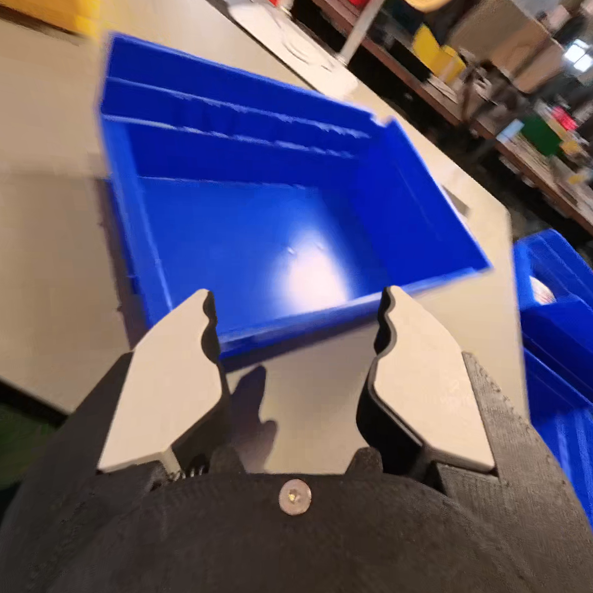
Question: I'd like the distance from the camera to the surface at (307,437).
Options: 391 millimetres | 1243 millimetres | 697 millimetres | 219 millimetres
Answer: 219 millimetres

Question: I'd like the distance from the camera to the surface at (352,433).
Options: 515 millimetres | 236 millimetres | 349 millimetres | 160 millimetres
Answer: 236 millimetres

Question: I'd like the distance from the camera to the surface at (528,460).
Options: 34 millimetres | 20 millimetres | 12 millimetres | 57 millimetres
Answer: 57 millimetres

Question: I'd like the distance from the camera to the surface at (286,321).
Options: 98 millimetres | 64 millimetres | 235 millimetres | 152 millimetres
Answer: 152 millimetres

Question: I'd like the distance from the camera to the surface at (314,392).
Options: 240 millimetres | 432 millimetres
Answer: 240 millimetres

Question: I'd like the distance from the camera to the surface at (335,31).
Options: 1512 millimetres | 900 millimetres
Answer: 1512 millimetres

